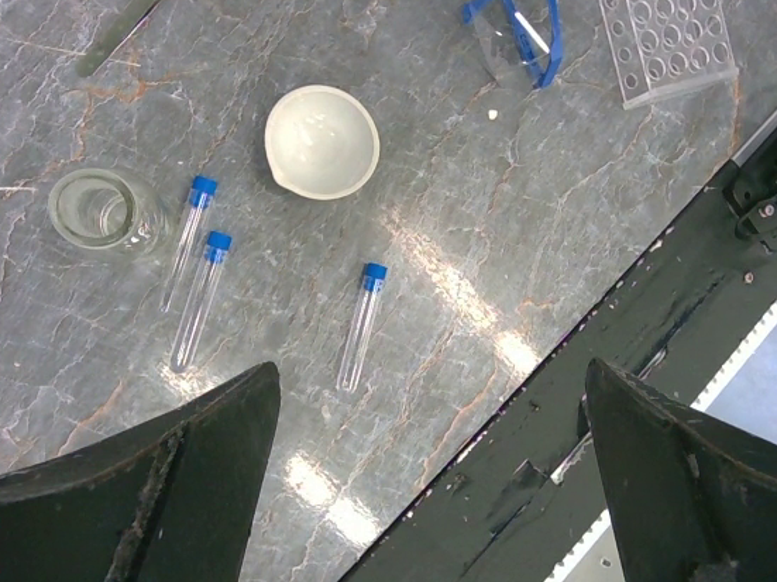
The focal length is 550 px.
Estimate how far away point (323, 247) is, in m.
0.345
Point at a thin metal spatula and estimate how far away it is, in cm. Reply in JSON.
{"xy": [109, 42], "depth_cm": 30.5}
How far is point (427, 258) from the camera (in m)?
0.364
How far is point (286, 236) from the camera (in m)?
0.338
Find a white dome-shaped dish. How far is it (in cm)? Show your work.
Pixel: (322, 140)
Edge pixels: (265, 142), (378, 142)
Size in the image = 378 - 265 = 113 px
Real size ≈ 6.4 cm
Depth = focal length · real size / size in the image = 550 · 6.4 / 113 = 31.2 cm
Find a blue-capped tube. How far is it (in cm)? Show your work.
Pixel: (202, 289)
Edge pixels: (176, 371), (222, 233)
Size in the image = √((222 - 176)² + (371 - 233)²) = 145 px
Real size ≈ 8.6 cm
Depth = focal length · real size / size in the image = 550 · 8.6 / 145 = 32.6 cm
